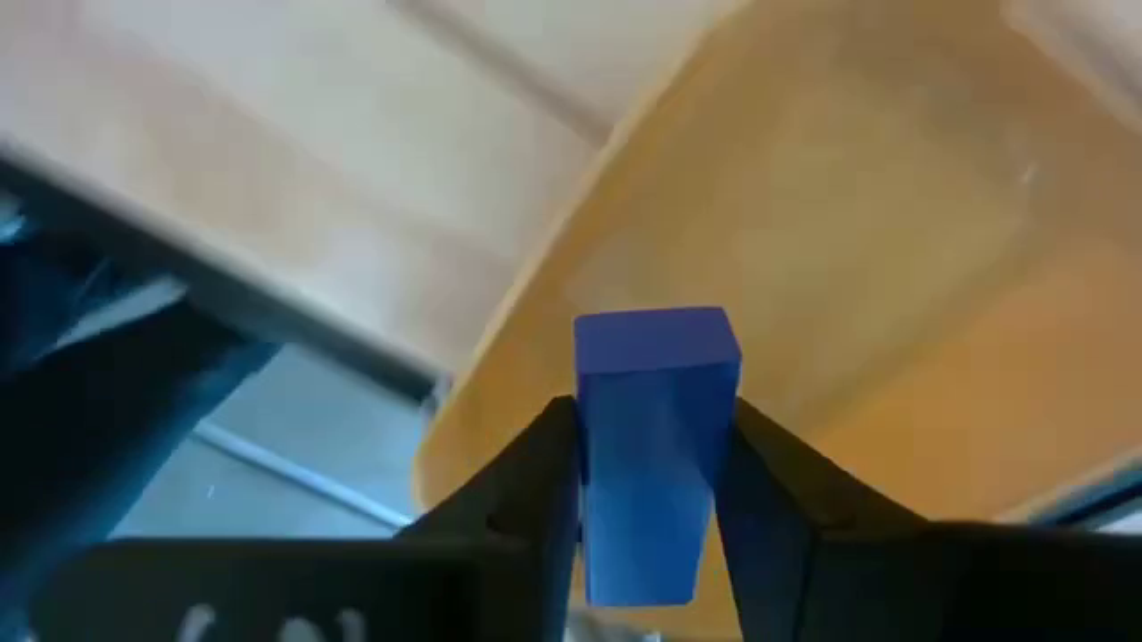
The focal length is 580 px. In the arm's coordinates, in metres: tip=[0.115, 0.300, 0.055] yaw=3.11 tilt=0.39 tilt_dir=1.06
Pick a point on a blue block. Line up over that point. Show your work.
Blue block: at (653, 428)
Spot straight below the gripper: (632, 422)
Gap right in the image ≈ 0.004 m
Gap up in the image ≈ 0.012 m
Image right, in the arm's axes = (cos(yaw), sin(yaw)) = (cos(3.11), sin(3.11)) = (-1.000, 0.032)
Image up, in the arm's axes = (-sin(yaw), cos(yaw)) = (-0.032, -1.000)
Move = gap right × image right + gap up × image up = 0.004 × (-1.000, 0.032) + 0.012 × (-0.032, -1.000) = (-0.004, -0.012) m
New position = tip + move = (0.115, 0.300) + (-0.004, -0.012) = (0.111, 0.288) m
Distance to move = √((-0.004)² + (-0.012)²) = 0.013 m
Lined up already (within 0.02 m)? 0.013 < 0.02, so yes
